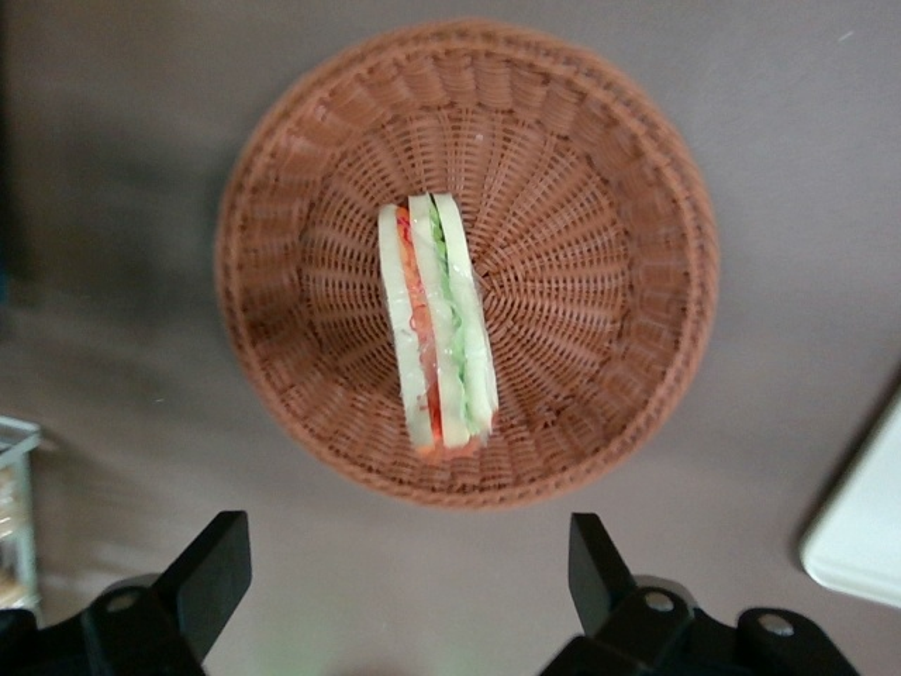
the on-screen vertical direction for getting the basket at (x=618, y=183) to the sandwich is down
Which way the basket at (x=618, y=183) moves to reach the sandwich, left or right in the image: left.
